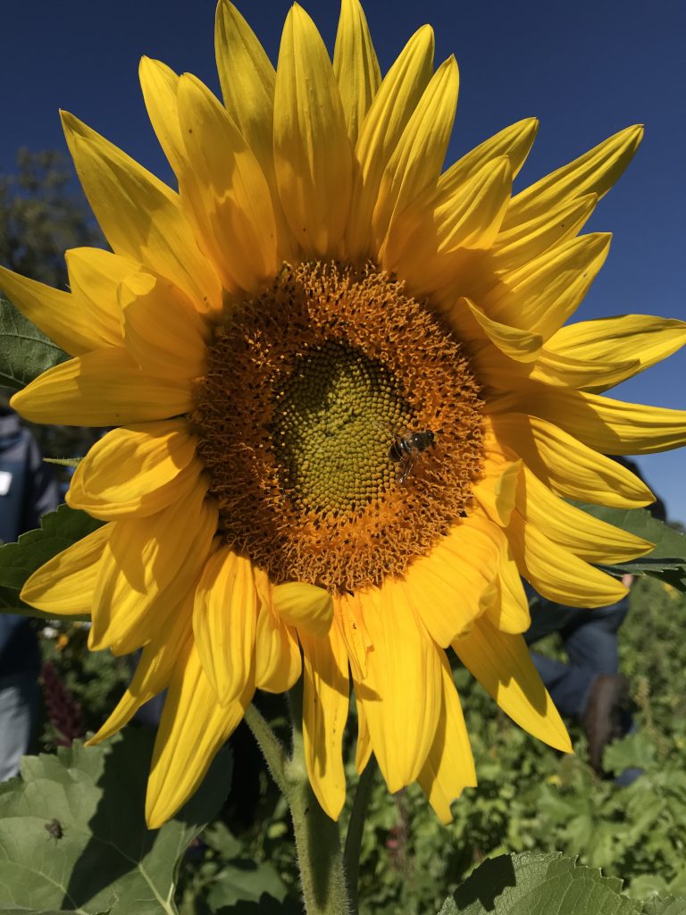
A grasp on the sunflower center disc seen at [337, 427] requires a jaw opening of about 103 millimeters.
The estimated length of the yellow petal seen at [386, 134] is 75 millimeters.
